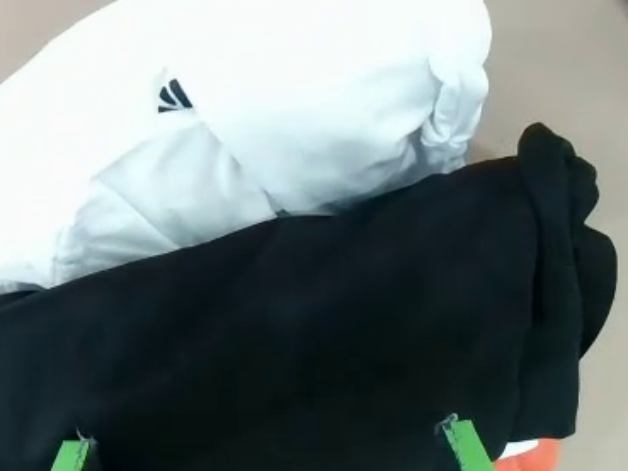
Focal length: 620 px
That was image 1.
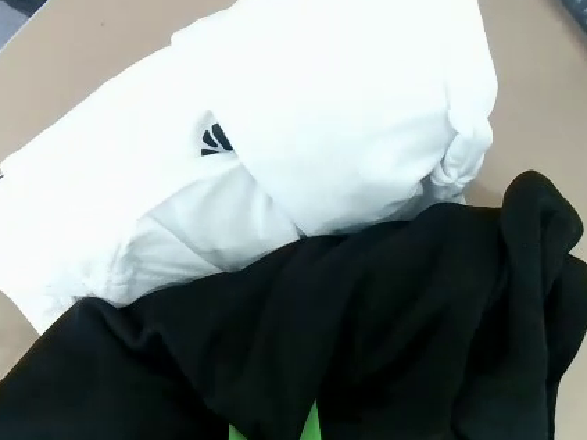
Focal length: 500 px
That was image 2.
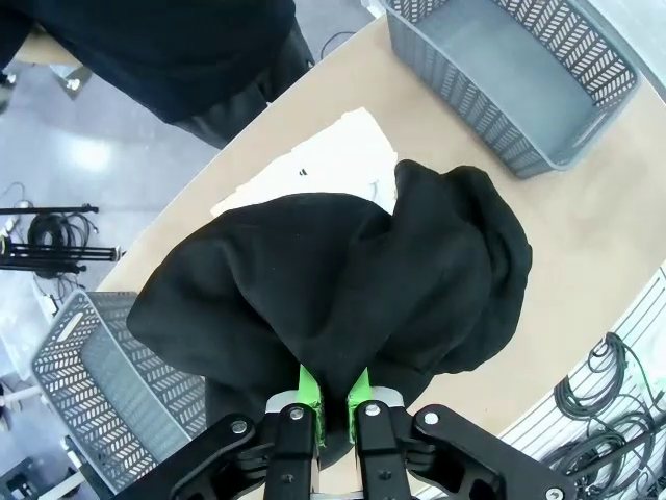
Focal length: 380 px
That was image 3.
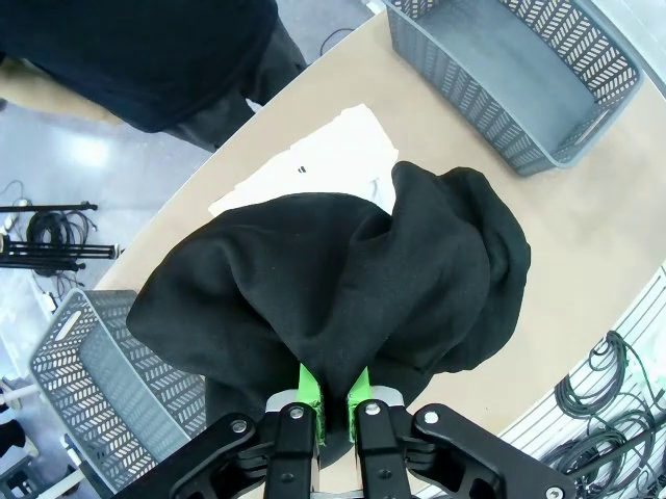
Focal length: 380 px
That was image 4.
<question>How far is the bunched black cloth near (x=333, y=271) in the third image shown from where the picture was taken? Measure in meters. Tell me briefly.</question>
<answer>0.138 metres or so.</answer>
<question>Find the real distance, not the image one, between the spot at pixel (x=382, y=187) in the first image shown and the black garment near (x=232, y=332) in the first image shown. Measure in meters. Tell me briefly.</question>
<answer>Roughly 0.071 metres in a straight line.</answer>
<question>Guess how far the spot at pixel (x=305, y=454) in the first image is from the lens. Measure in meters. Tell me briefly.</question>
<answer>Around 0.139 metres.</answer>
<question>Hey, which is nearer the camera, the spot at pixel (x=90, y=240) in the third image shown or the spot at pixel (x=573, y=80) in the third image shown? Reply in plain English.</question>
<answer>Closer: the spot at pixel (x=573, y=80) in the third image shown</answer>
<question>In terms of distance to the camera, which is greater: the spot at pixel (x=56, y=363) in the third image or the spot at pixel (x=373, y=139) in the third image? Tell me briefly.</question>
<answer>the spot at pixel (x=56, y=363) in the third image</answer>
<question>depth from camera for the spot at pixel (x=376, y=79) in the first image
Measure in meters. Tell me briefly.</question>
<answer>Maybe 0.161 metres.</answer>
